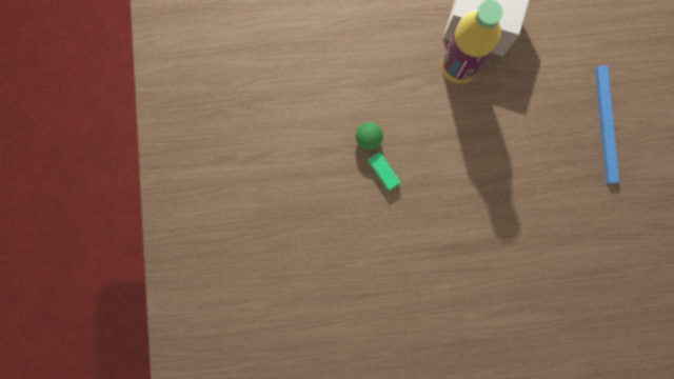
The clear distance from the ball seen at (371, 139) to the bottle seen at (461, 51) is 13.1 cm.
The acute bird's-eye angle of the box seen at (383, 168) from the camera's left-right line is 57 degrees.
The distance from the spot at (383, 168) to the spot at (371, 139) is 4.8 cm.
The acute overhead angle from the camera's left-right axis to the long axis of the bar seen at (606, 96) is 89 degrees.
